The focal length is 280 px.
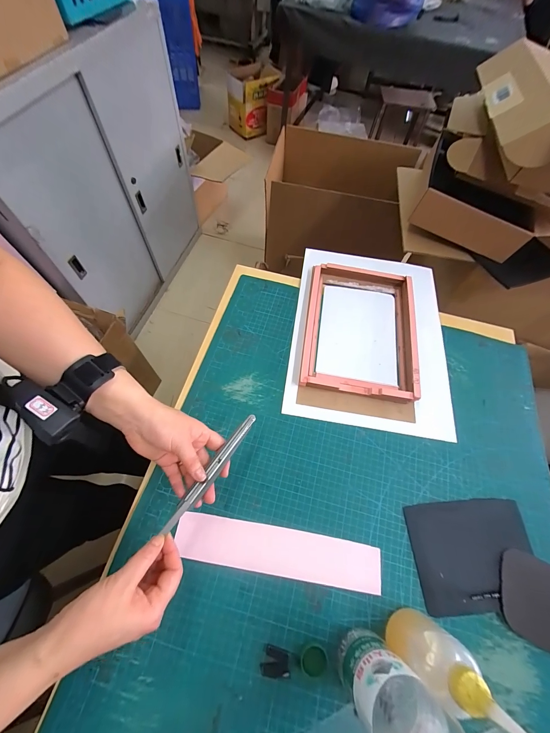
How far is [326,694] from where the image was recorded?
0.326 meters

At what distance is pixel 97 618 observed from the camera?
246 mm

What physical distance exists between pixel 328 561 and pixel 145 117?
5.064 ft

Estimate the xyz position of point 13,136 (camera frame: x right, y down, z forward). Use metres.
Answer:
(-0.688, -0.605, 0.748)

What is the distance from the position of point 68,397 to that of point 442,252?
0.832 m

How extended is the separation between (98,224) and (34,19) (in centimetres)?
48.9

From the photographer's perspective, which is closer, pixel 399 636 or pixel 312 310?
pixel 399 636

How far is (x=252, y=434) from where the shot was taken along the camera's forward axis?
0.454 m

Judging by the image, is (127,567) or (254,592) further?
(254,592)

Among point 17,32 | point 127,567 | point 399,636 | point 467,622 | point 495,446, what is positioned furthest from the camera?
point 17,32

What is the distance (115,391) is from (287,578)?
1.048 feet

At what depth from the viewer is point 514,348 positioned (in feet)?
1.847

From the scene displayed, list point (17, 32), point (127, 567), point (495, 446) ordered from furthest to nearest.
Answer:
point (17, 32), point (495, 446), point (127, 567)

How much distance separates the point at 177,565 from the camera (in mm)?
306

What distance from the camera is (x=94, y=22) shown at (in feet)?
2.803

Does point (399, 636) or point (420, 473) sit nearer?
point (399, 636)

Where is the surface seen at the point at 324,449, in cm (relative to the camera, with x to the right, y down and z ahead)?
(7.8, 13.2, 45.4)

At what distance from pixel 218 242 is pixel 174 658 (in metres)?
1.868

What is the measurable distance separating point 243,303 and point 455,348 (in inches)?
16.81

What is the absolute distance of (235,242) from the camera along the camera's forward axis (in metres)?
1.801

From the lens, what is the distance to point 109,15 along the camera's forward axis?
34.87 inches

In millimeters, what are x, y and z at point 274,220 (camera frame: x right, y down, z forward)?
(-1, -625, 1222)

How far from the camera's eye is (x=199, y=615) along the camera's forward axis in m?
0.350
